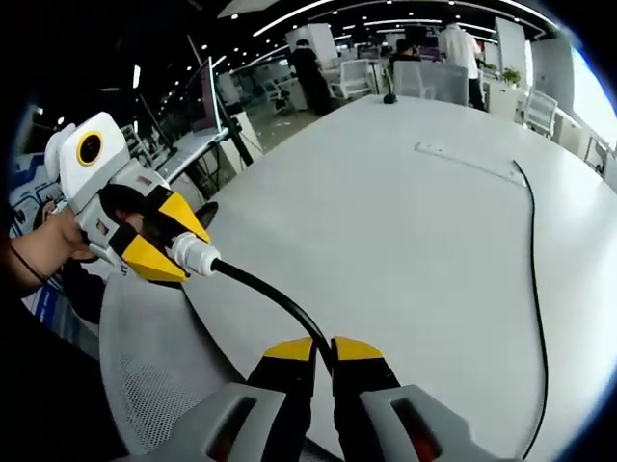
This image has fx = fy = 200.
> If I'm looking through this camera, how far away is the spot at <390, 105> (cm)? Roughly is fine. Use a full sentence.
The image puts the spot at <390, 105> at a depth of 71 centimeters.
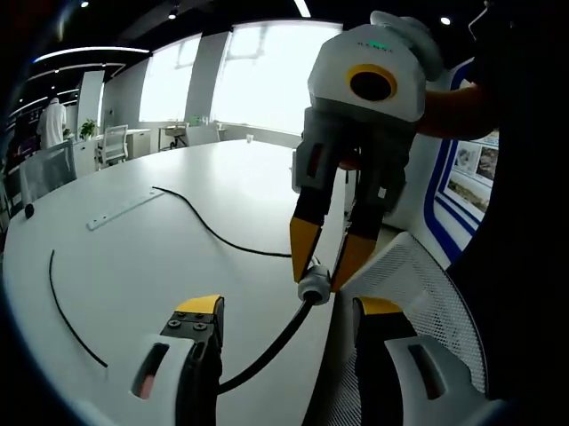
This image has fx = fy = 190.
> If I'm looking through this camera, how far away is the spot at <166, 287> (cm)? Roughly is fine. Use a full sentence.
The image puts the spot at <166, 287> at a depth of 25 centimeters.
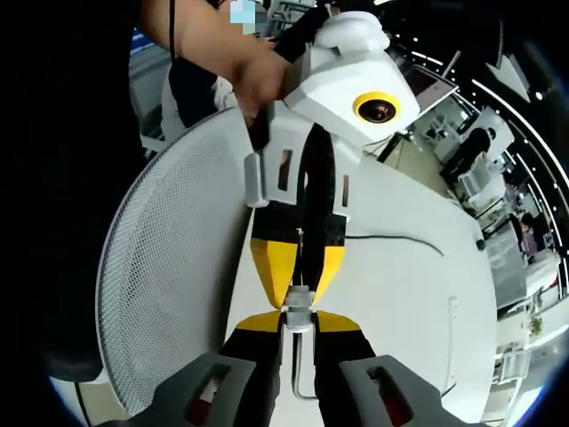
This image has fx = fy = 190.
> If I'm looking through this camera, how far away is the spot at <292, 282> (cm)? Roughly is fine. Use a full sentence.
The image puts the spot at <292, 282> at a depth of 12 centimeters.
